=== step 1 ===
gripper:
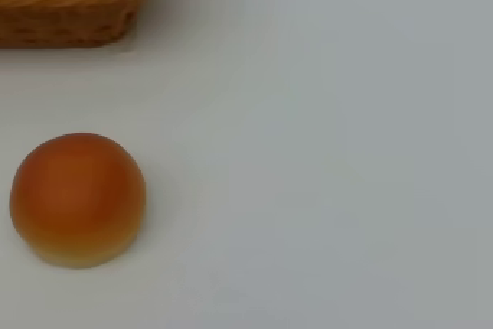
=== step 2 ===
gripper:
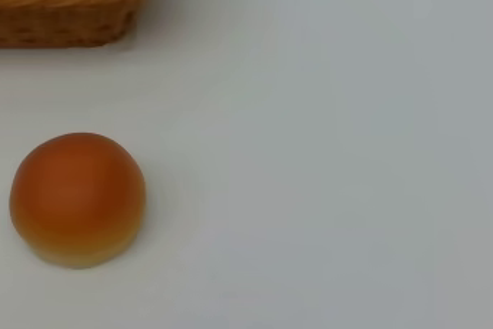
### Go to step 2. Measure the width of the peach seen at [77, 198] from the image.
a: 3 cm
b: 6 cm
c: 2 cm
b: 6 cm

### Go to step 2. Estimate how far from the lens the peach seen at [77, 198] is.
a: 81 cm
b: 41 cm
b: 41 cm

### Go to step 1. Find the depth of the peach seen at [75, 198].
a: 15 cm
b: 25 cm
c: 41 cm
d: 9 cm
c: 41 cm

